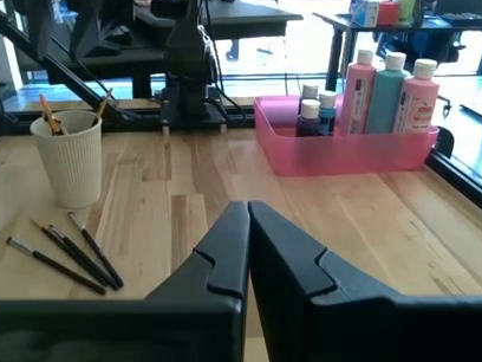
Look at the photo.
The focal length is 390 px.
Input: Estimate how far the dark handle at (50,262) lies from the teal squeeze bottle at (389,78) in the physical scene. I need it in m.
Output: 0.518
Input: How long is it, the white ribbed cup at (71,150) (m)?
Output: 0.123
